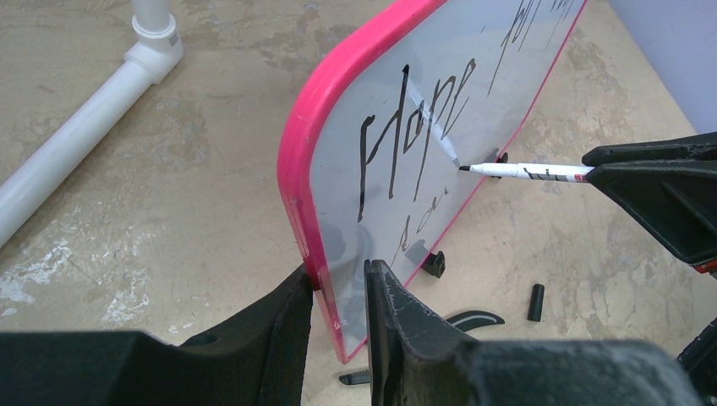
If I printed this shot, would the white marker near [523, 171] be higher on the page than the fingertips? Yes.
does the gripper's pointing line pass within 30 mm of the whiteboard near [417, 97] No.
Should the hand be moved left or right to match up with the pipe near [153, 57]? Left.
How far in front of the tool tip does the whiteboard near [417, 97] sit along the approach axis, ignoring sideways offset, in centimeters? 2.1 cm.
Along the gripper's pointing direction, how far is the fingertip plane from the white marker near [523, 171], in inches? 3.4 in.
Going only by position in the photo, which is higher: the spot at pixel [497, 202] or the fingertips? The spot at pixel [497, 202].
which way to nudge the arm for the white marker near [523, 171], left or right Right.
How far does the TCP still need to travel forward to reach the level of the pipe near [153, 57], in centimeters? 23.0 cm.
